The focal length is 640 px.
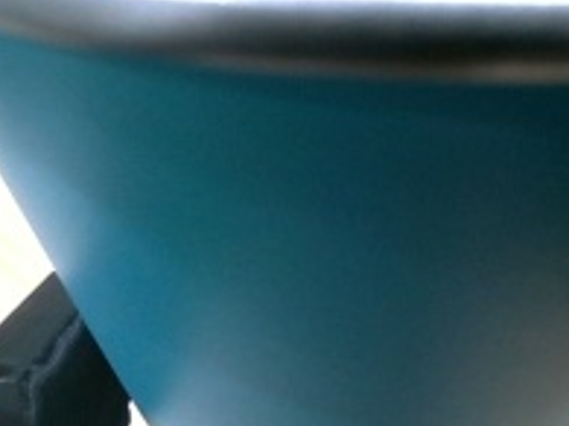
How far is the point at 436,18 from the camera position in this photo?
0.091 ft

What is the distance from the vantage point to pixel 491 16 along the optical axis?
0.028m

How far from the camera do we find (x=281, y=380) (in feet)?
0.167

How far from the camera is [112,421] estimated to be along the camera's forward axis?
83 millimetres

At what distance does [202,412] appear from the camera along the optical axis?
60mm

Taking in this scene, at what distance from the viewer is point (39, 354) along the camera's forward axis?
70 mm

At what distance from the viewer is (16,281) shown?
0.200m

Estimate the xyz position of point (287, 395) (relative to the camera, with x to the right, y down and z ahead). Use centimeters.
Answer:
(0.0, 1.5, 5.2)

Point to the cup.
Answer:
(383, 328)

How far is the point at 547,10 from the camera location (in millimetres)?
27
